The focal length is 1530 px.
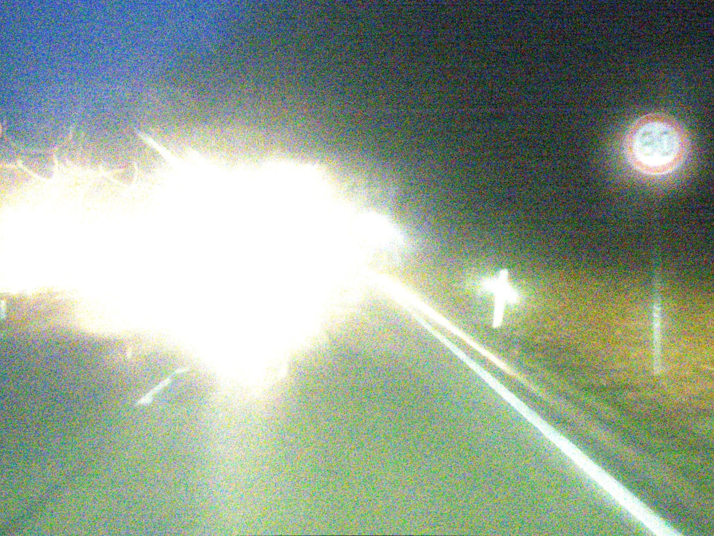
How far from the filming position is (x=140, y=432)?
466 inches

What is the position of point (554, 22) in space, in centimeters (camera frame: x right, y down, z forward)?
(190, -235, 1475)

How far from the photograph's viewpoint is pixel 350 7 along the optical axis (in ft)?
144

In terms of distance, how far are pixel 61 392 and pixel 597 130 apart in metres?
5.85

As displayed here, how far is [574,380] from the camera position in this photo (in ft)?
49.4

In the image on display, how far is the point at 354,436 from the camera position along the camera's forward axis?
39.6 feet

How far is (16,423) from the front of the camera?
41.2 ft

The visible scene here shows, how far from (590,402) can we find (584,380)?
152cm

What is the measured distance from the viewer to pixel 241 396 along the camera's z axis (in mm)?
15004

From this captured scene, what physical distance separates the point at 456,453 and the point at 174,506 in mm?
3040

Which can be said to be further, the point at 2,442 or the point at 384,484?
the point at 2,442

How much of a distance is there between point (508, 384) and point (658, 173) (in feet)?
9.99

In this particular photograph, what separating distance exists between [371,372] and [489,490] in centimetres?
856

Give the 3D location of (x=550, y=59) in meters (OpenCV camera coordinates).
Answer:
(1.88, -2.01, 14.84)

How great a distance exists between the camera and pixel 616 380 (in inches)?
599

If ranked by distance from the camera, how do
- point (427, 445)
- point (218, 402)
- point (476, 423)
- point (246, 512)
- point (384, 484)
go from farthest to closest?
point (218, 402) → point (476, 423) → point (427, 445) → point (384, 484) → point (246, 512)

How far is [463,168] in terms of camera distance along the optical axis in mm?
14995

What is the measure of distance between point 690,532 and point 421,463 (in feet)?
8.78

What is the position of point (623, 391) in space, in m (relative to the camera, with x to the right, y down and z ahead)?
(2.52, 1.17, 14.50)

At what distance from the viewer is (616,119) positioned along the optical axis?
583 inches

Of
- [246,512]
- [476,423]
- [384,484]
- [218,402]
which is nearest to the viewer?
[246,512]

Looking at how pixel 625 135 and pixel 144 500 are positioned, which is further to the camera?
pixel 625 135

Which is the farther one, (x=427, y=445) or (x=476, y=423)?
(x=476, y=423)
